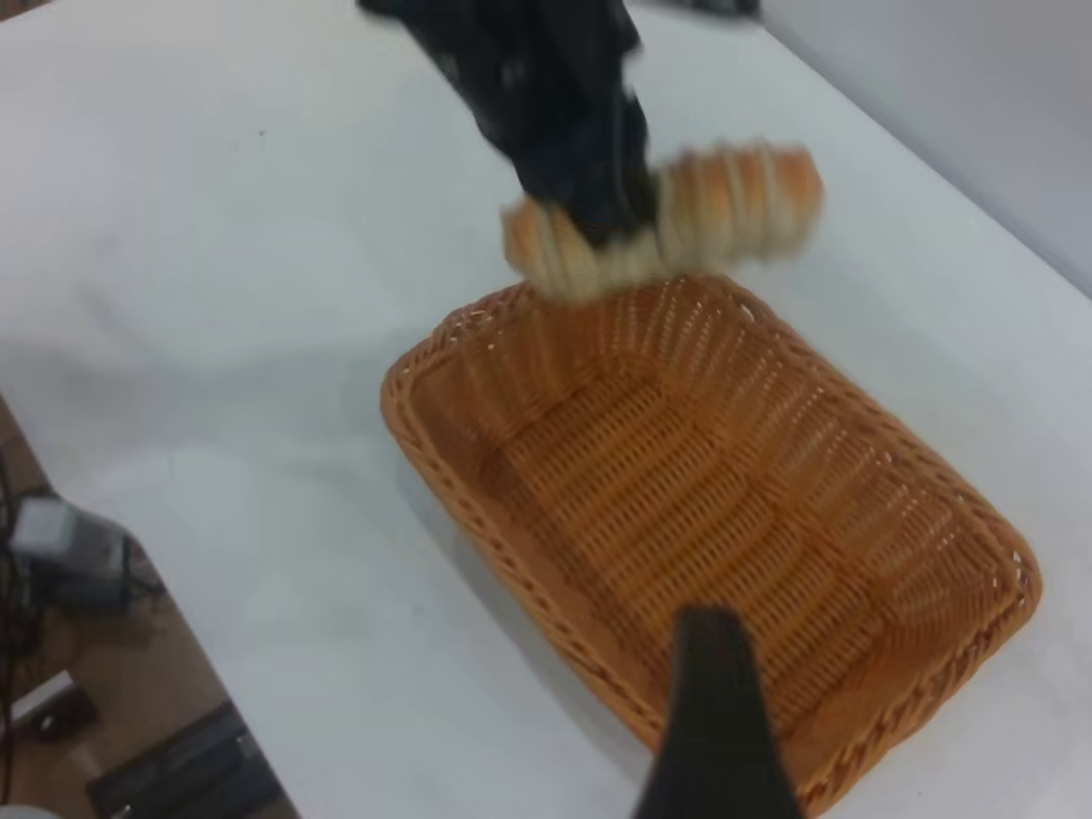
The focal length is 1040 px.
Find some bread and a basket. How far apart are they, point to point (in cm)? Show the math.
Bread: pixel (734, 198), depth ≈ 40.8 cm
Basket: pixel (734, 512), depth ≈ 58.1 cm
Difference in the image plane ≈ 14.3 cm
Depth difference = 58.1 − 40.8 = 17.3 cm
Straight-line distance = √(difference in the image plane² + depth difference²) = √(14.3² + 17.3²) = 22.4 cm
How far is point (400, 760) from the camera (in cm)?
52.8
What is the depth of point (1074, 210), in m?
0.675
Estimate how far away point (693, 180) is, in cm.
41.3
